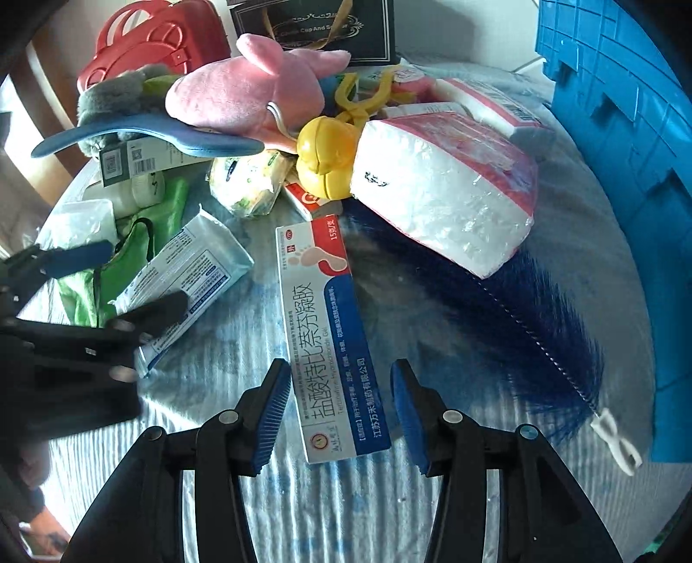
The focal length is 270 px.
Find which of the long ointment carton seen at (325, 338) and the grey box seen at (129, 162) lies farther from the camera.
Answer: The grey box
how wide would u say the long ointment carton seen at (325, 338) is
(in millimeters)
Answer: ~35 millimeters
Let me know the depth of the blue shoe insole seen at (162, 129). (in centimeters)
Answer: ~14.5 centimeters
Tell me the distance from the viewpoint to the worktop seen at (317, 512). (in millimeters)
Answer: ~107 millimeters
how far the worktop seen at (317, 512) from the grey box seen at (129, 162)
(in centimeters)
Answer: ~29.3 centimeters
